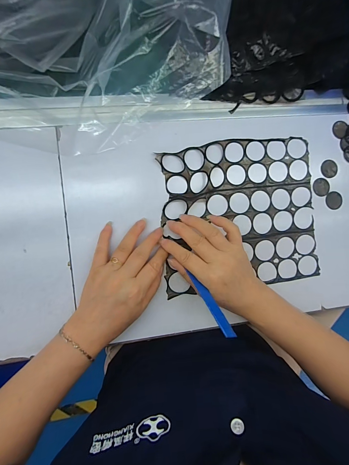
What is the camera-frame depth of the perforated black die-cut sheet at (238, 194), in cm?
35.9
